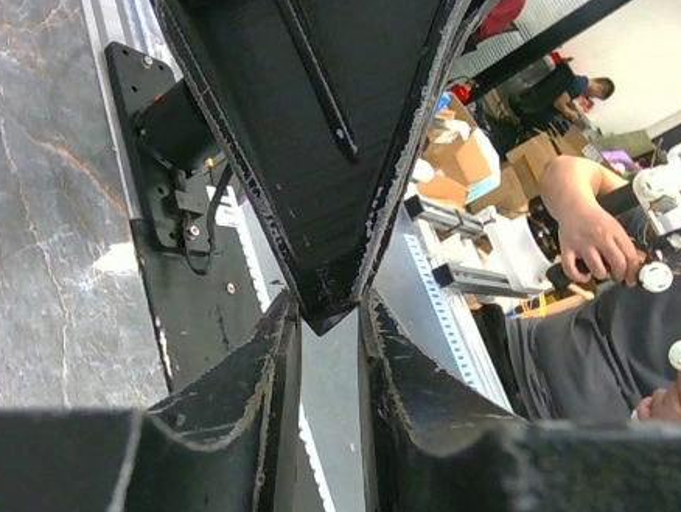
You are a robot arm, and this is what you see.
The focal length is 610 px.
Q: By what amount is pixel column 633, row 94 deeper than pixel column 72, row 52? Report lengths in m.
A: 3.078 metres.
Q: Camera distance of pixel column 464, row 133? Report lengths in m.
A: 2.558 metres.
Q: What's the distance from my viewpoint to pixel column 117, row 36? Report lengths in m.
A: 0.535 metres.
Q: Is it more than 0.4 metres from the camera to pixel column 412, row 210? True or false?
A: True.
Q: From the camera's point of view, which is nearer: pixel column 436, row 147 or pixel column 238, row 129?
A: Pixel column 238, row 129.
